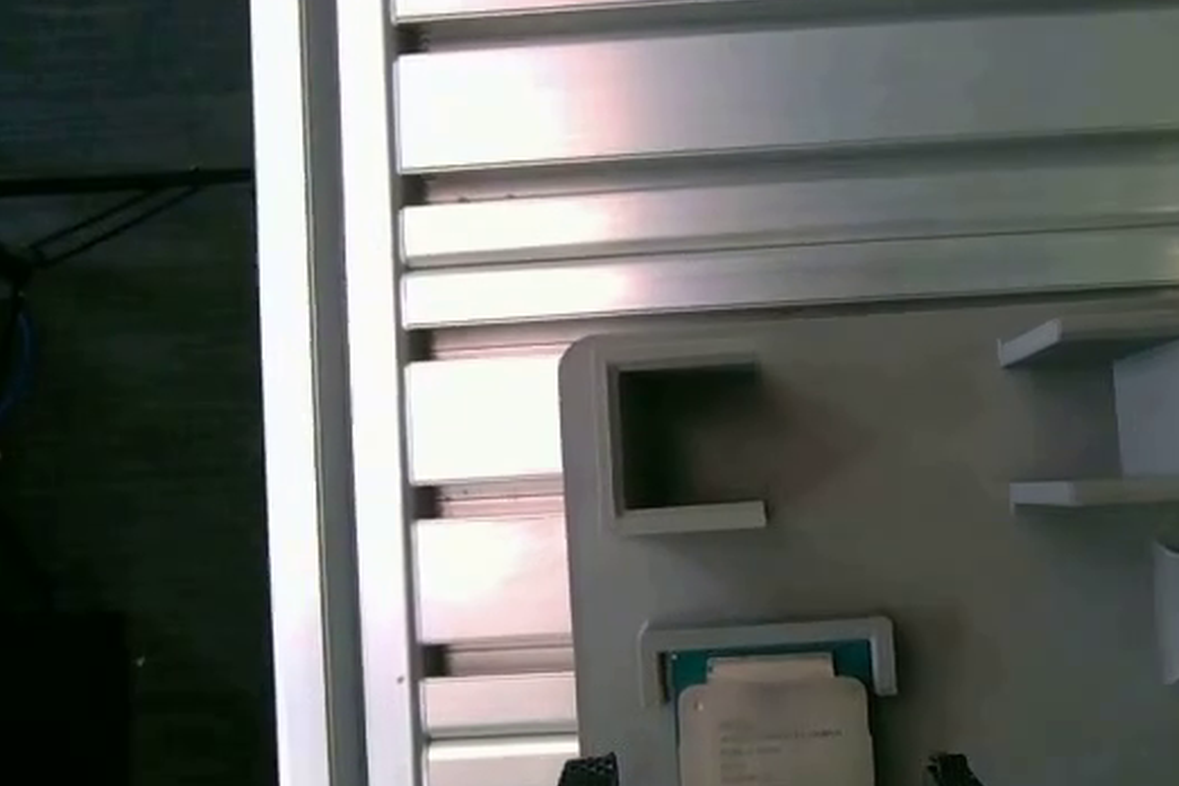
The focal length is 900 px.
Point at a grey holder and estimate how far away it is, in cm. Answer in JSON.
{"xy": [1159, 357], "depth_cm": 19.3}
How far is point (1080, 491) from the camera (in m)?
0.177
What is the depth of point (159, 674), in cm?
106.6
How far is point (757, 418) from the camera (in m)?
0.220
